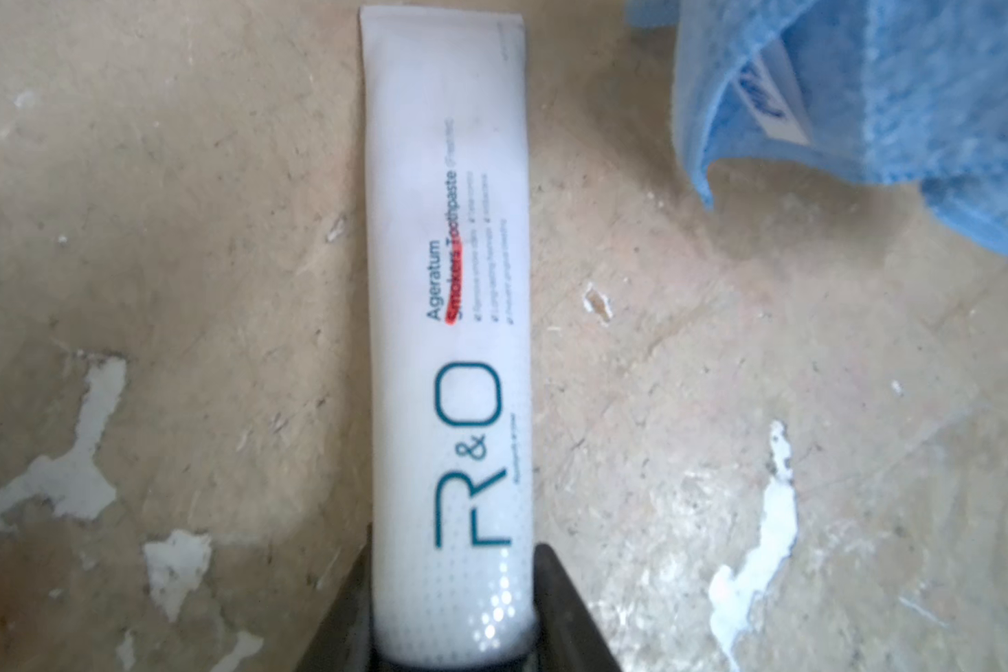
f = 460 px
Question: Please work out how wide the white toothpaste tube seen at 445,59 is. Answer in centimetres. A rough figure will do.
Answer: Around 3 centimetres, I'd say.

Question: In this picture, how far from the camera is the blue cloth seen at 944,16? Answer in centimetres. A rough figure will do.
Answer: Around 7 centimetres.

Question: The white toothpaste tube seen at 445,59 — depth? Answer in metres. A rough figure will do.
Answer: 0.13 metres from the camera.

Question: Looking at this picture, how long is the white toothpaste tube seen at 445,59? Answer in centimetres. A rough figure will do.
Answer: I'd say 15 centimetres.

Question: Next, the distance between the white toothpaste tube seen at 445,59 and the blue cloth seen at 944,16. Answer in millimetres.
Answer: Straight line: 98 millimetres.

